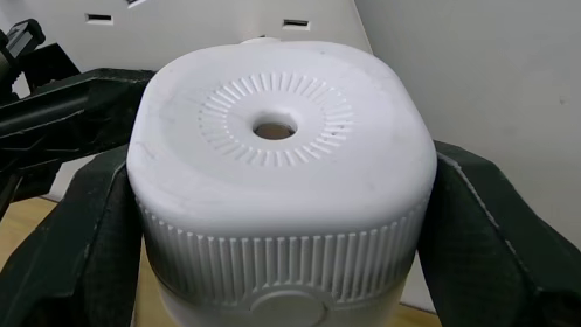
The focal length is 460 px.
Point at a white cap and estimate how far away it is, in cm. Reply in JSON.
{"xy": [282, 239], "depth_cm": 6.9}
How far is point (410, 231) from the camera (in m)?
0.075
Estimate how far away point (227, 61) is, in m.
0.105
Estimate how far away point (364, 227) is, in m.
0.069
